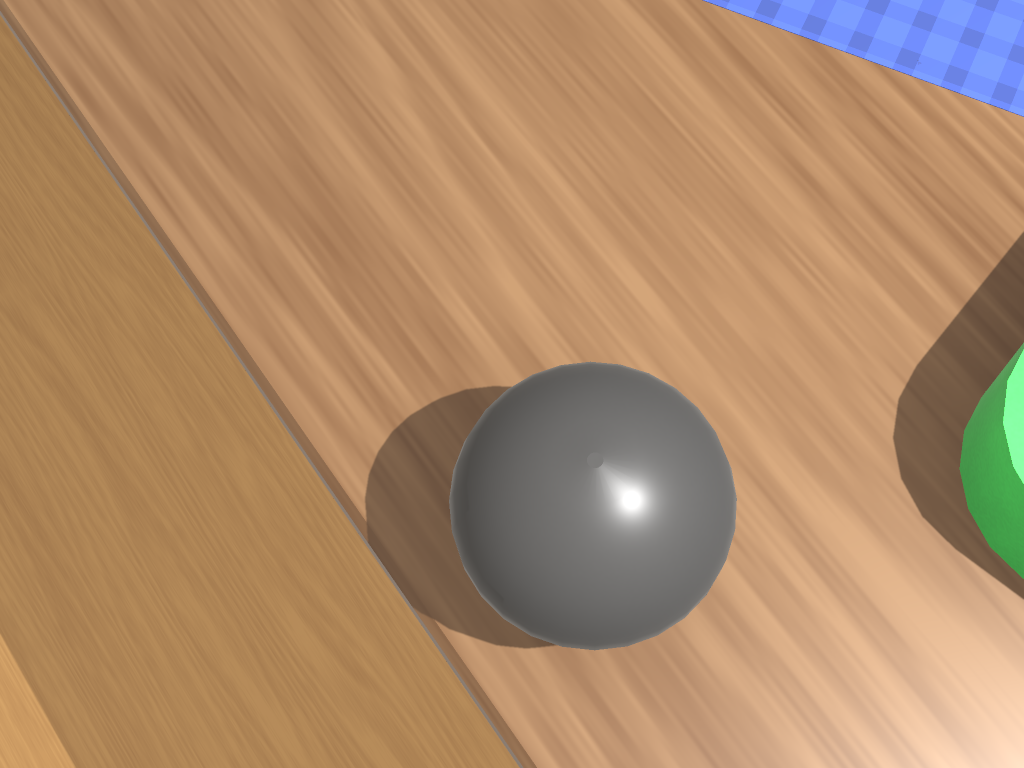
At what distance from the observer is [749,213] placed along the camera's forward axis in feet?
0.900

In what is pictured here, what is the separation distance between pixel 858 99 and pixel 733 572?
4.39 inches

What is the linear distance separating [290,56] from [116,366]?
74.8 centimetres

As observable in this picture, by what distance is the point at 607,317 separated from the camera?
267 millimetres

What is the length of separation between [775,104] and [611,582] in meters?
0.131

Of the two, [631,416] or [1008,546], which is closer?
[631,416]

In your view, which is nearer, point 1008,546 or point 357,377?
point 1008,546

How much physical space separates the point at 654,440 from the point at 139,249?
894 mm

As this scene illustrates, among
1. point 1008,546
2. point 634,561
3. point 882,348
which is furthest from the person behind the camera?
point 882,348

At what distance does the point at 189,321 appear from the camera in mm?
1006

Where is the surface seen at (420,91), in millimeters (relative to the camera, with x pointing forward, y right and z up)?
(289, -21, 66)

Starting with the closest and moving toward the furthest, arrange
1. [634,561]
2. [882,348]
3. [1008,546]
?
[634,561] < [1008,546] < [882,348]

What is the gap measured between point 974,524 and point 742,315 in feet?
0.201

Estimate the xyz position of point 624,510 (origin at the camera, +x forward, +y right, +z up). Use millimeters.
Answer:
(201, 18, -20)

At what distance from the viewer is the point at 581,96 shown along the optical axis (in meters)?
0.287

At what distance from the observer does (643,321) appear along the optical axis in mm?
266

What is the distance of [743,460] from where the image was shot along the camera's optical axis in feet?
0.834

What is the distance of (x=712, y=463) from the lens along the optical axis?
8.34 inches

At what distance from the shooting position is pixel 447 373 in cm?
26.3

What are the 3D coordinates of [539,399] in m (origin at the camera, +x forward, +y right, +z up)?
(0.212, 0.005, -0.003)

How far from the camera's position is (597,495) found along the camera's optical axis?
201 millimetres

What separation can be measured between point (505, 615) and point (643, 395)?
0.145 feet

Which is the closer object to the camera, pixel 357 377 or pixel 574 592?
pixel 574 592
